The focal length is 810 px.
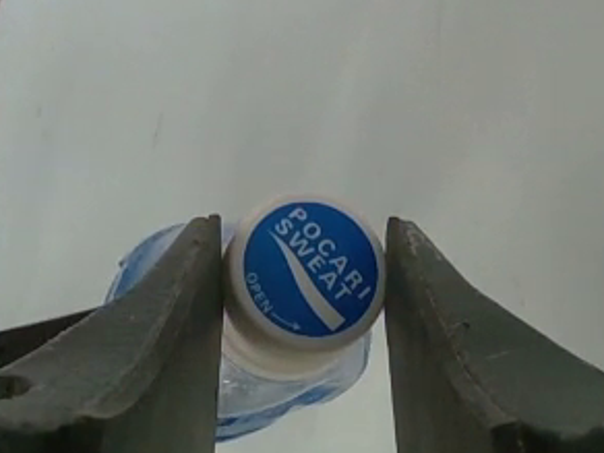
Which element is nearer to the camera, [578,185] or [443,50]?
[578,185]

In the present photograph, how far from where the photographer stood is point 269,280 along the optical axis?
130 mm

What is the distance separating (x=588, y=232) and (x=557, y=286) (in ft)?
0.09

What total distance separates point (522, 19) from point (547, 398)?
13.89 inches

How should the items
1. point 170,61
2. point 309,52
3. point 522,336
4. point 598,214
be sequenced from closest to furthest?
point 522,336 < point 598,214 < point 309,52 < point 170,61

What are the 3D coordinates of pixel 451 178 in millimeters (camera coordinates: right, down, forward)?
(74, -24, 399)

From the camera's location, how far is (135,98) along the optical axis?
557mm

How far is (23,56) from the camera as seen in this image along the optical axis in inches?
25.63

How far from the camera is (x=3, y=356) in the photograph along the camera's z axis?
244mm

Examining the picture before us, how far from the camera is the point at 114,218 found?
0.54 metres

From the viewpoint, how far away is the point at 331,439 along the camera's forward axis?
0.41 metres

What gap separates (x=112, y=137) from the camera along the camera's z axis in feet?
1.84

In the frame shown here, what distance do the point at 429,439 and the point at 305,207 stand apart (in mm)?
46

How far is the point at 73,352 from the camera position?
89 millimetres

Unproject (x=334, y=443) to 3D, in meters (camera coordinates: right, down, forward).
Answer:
(0.016, 0.106, 0.409)

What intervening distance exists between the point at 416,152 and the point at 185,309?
1.058 ft

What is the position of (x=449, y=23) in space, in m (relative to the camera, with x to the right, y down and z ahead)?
(0.078, -0.107, 0.418)

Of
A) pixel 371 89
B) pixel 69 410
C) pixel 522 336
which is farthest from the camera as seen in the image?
pixel 371 89

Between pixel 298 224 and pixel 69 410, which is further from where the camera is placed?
pixel 298 224

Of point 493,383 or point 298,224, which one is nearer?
point 493,383

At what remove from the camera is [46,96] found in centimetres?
62.0

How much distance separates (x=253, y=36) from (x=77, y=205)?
0.18 metres

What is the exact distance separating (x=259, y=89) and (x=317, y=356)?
37.5 centimetres
